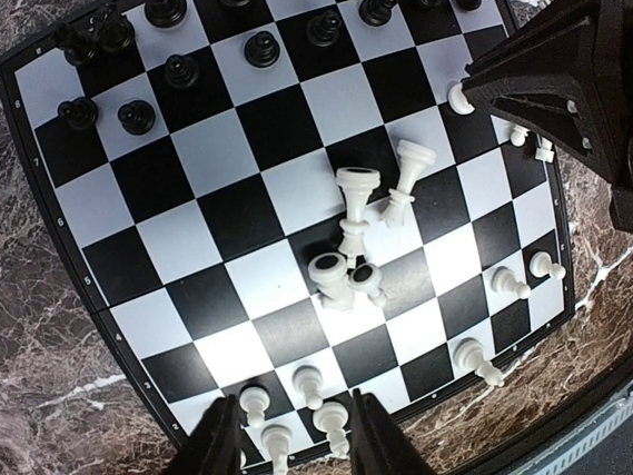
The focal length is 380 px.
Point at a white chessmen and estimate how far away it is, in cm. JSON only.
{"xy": [415, 157], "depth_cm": 16.3}
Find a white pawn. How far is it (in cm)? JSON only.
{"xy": [332, 416], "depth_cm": 18.7}
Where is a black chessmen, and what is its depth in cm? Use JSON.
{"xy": [166, 7], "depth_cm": 14.3}
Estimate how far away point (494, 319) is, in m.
0.201
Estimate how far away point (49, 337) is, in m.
0.187
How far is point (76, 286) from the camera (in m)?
0.170
